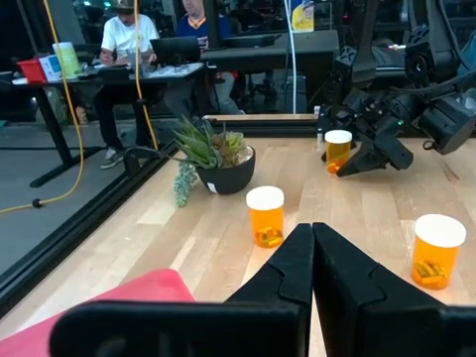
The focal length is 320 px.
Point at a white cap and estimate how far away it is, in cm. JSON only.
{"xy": [440, 229], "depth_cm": 31.0}
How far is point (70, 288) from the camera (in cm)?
36.1
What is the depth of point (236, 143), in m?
0.51
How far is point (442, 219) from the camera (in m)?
0.32
